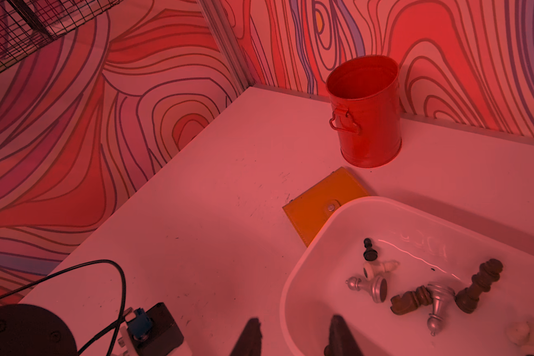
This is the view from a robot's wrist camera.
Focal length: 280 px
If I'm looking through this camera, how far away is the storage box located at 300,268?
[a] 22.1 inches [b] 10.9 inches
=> b
